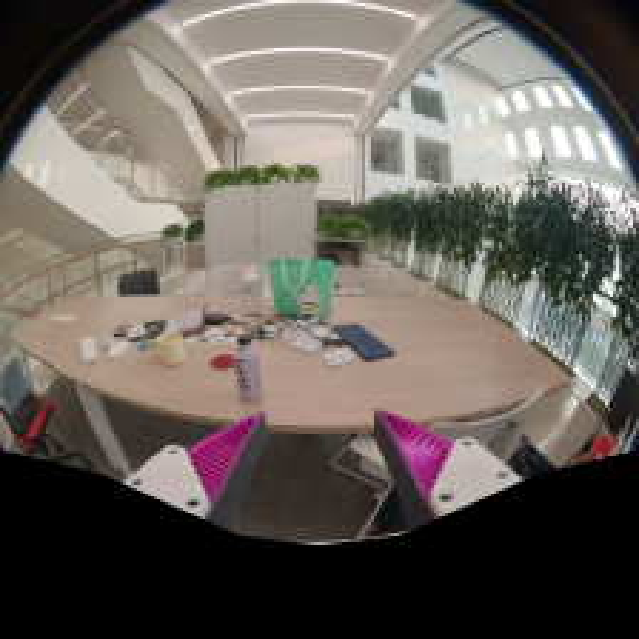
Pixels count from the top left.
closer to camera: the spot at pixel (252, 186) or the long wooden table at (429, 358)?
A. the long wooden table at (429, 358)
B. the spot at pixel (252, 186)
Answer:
A
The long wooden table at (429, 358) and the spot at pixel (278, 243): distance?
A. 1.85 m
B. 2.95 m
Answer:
B
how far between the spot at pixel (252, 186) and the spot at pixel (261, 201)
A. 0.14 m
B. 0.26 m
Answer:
B
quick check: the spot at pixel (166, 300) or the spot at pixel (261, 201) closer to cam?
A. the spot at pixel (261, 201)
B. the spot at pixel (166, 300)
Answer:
B
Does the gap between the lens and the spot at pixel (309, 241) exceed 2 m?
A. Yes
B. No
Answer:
A
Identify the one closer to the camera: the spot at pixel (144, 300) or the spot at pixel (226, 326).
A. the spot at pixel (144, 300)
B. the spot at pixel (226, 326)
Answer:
B
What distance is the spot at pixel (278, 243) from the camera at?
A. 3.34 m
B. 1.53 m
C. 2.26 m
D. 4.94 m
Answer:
A
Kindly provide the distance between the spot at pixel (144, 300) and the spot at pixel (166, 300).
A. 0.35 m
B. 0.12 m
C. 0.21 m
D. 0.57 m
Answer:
C
